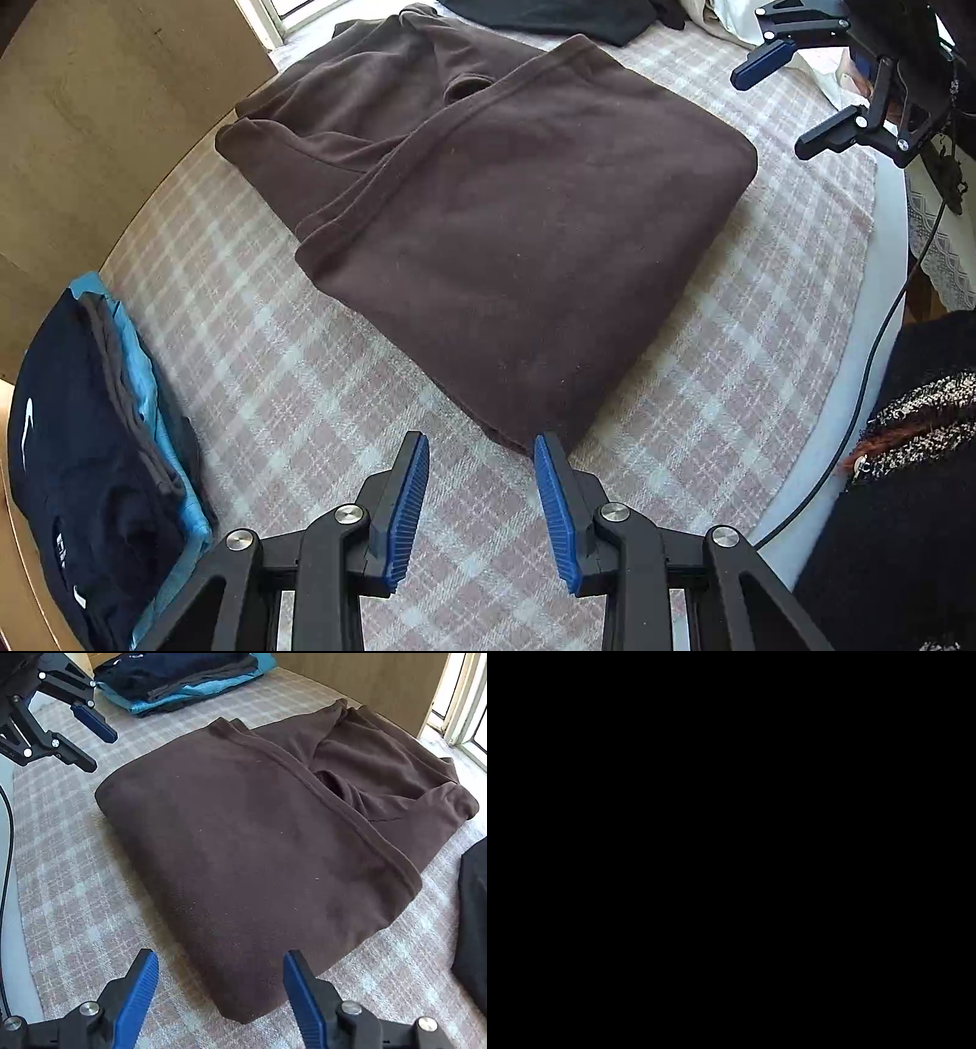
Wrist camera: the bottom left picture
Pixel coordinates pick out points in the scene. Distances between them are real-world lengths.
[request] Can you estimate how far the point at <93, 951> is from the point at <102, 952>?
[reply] 0.8 centimetres
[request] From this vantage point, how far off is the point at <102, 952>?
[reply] 18.1 centimetres
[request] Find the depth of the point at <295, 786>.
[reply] 24.6 centimetres
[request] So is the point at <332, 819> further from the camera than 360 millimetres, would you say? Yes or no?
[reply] no
